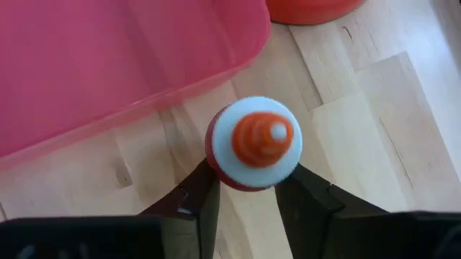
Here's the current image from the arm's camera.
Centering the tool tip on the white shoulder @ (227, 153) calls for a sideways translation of 1.1 centimetres left.
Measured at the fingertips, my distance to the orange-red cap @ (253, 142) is 4.6 centimetres.
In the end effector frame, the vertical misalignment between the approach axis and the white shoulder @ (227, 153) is 2.5 centimetres up.
